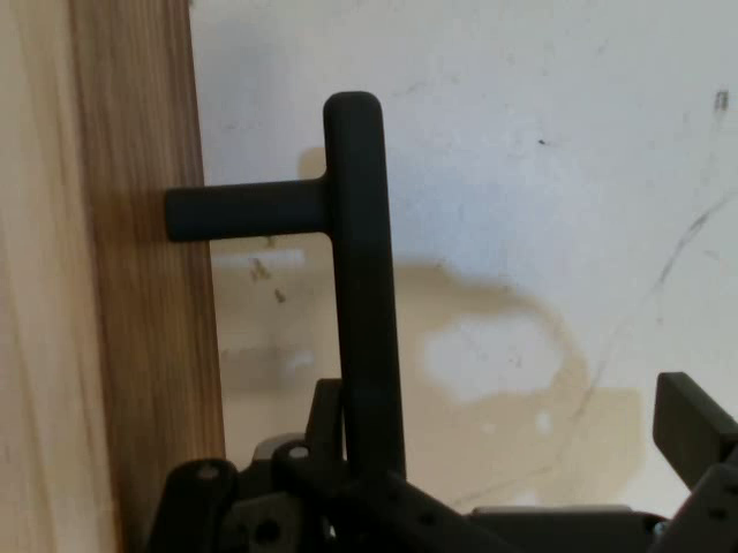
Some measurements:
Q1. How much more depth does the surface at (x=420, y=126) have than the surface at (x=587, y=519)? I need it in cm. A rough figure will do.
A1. 13 cm

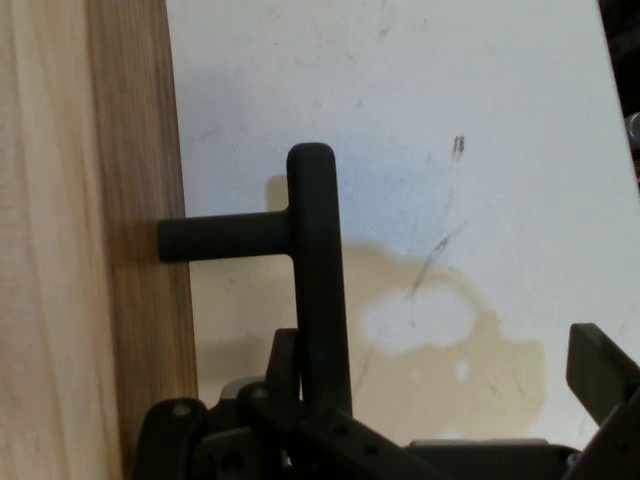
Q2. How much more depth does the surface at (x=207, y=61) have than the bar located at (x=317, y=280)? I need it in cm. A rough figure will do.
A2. 8 cm

